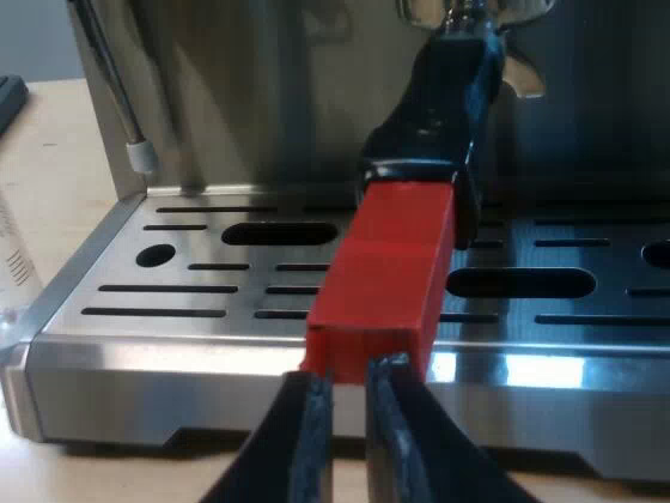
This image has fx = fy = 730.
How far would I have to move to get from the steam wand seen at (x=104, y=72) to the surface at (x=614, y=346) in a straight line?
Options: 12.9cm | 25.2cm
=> 25.2cm
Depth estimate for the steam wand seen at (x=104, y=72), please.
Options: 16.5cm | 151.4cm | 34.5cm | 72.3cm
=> 34.5cm
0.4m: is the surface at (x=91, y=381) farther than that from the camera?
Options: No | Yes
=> No
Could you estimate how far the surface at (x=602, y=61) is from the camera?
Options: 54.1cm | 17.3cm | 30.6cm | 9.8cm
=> 30.6cm
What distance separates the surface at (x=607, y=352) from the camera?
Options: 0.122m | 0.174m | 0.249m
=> 0.249m
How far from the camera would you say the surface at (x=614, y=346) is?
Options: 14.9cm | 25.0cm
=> 25.0cm
